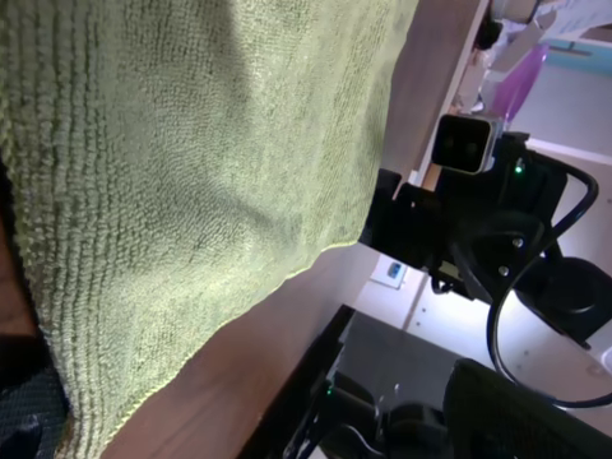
1. Which way should I jog the tool to line it up with the cloth near column 186, row 166, left or right?
left
2. If the gripper moves 0.9 inches in the direction it points, is it still short of the cloth near column 186, row 166, or not? Write 1 for yes and 0 for no.
1
